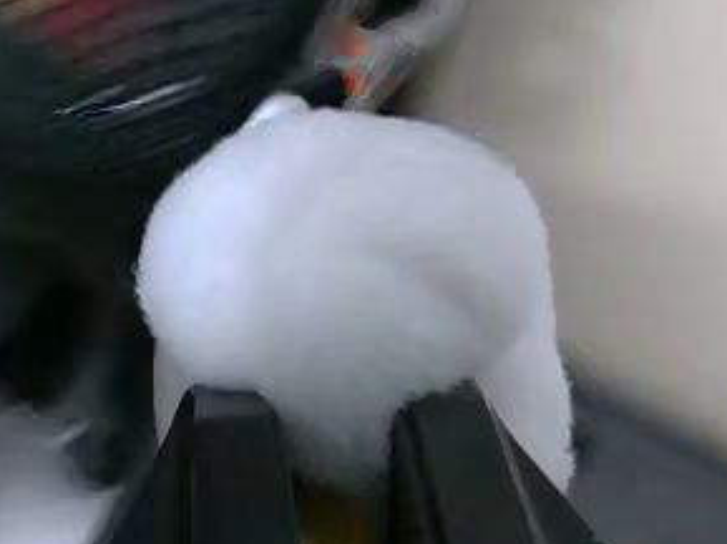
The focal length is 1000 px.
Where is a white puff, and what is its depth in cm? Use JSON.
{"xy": [345, 285], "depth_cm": 8.5}
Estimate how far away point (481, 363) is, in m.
0.084
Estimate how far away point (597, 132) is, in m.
0.152
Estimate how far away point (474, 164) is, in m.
0.093
